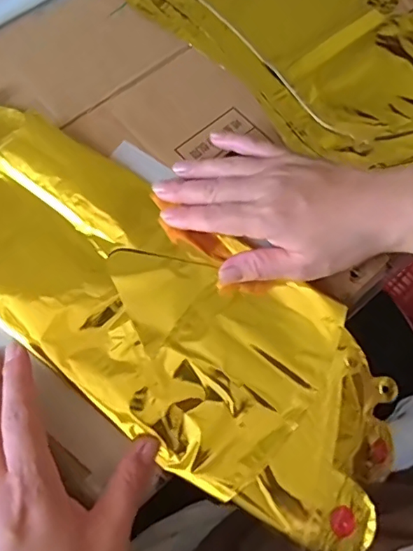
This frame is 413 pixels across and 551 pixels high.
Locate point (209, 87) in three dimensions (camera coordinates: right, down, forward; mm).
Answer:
(3, -160, 417)

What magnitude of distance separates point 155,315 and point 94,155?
0.134 metres

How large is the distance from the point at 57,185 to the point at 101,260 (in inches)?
2.75

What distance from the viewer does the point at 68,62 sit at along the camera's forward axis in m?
0.420

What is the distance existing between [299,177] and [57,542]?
0.242 m

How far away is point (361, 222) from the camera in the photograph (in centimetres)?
31.8

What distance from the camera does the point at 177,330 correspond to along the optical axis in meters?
0.342

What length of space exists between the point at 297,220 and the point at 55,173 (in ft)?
0.604

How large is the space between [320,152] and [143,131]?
142mm

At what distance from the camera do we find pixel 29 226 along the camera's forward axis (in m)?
0.361

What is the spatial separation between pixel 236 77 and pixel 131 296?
0.696 feet

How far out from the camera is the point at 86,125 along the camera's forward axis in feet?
1.306

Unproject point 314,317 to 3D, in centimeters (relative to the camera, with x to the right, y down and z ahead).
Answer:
(7.1, 2.6, 34.9)

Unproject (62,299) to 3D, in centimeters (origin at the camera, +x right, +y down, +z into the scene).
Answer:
(-9.5, 1.5, 33.6)

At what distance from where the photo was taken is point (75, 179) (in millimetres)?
373

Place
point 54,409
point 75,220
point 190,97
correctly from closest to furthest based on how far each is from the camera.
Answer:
point 54,409 < point 75,220 < point 190,97

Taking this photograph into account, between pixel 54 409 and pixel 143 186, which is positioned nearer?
pixel 54 409

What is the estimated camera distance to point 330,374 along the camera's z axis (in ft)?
1.108

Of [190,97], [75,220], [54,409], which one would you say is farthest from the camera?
[190,97]

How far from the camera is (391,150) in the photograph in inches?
15.85

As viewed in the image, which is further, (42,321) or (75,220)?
(75,220)

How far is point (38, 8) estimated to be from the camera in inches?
17.62
